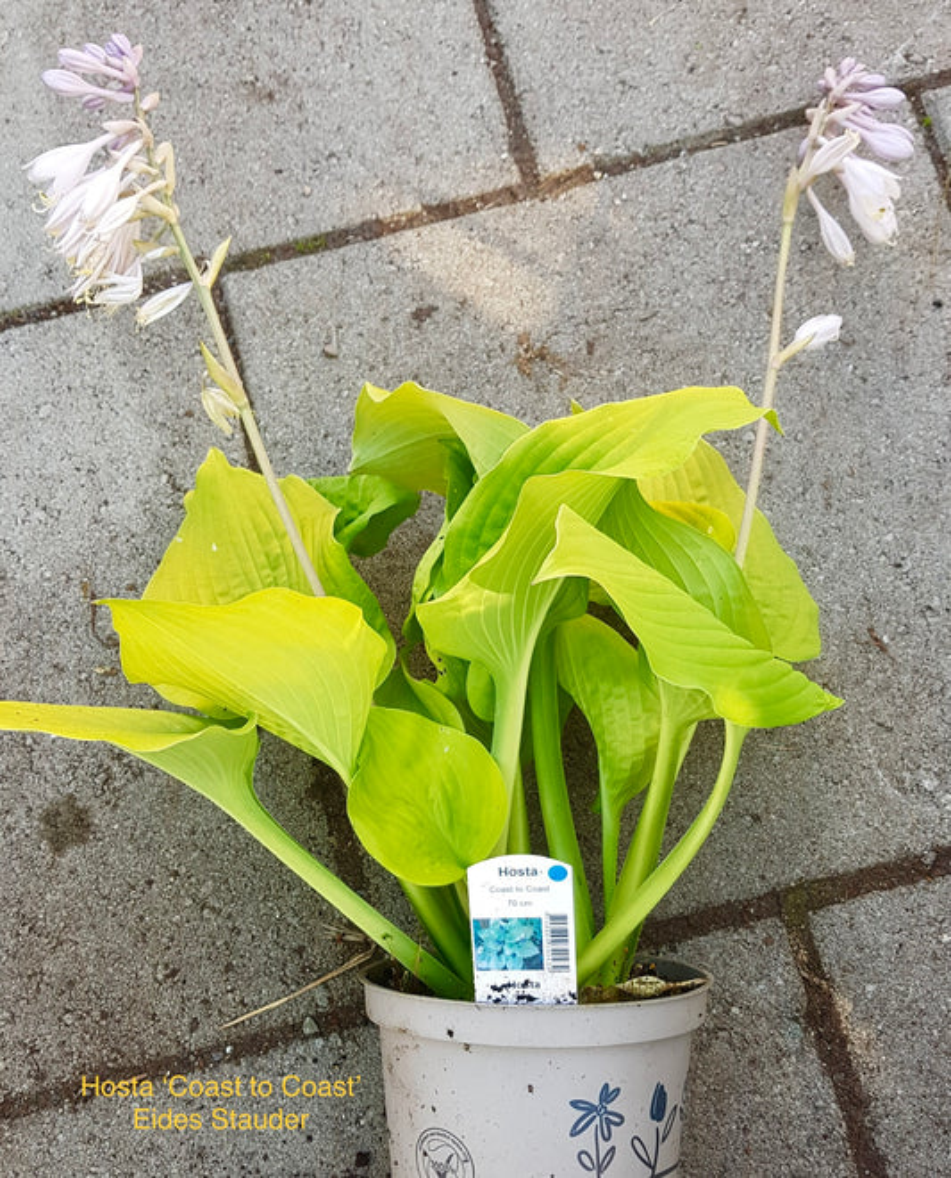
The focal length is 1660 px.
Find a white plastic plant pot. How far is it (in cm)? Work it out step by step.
Location: (536, 1084)
Opposite edges: (386, 1091), (686, 1077)
Apparent size = √((686 − 386)² + (1091 − 1077)²) = 300 px
Real size ≈ 17.3 cm
Depth = focal length × real size ÷ apparent size = 1660 × 17.3 ÷ 300 = 95.7 cm
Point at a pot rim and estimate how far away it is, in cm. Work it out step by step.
Location: (539, 1018)
Opposite edges: (368, 1014), (703, 1014)
Apparent size = 703 − 368 = 335 px
Real size ≈ 18.9 cm
Depth = focal length × real size ÷ apparent size = 1660 × 18.9 ÷ 335 = 93.7 cm
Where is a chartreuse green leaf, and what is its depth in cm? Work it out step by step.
Location: (514, 614)
Opposite edges: (500, 850), (543, 479)
Apparent size = √((543 − 500)² + (850 − 479)²) = 373 px
Real size ≈ 20.3 cm
Depth = focal length × real size ÷ apparent size = 1660 × 20.3 ÷ 373 = 90.3 cm
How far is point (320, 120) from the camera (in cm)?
121.6
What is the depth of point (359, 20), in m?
1.223
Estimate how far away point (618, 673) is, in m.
1.016
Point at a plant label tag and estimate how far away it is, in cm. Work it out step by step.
Location: (523, 930)
Opposite edges: (516, 855), (530, 1002)
Apparent size = √((530 − 516)² + (1002 − 855)²) = 148 px
Real size ≈ 8.3 cm
Depth = focal length × real size ÷ apparent size = 1660 × 8.3 ÷ 148 = 93.1 cm
